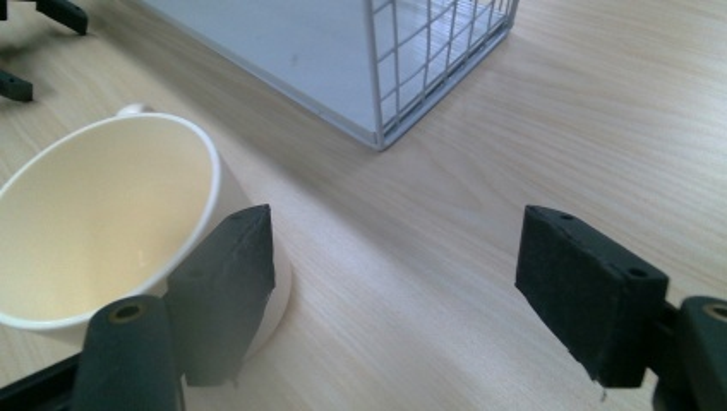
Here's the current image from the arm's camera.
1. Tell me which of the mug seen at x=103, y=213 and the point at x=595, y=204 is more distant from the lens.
The point at x=595, y=204, by depth.
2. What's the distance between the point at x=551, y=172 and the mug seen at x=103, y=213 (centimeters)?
Straight line: 22.9 centimeters.
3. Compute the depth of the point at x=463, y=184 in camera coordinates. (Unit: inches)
Around 8.6 inches.
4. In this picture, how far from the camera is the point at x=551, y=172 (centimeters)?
About 21.6 centimeters.
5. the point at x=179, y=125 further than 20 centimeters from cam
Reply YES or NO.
NO.
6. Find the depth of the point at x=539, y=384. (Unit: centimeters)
15.8 centimeters from the camera.
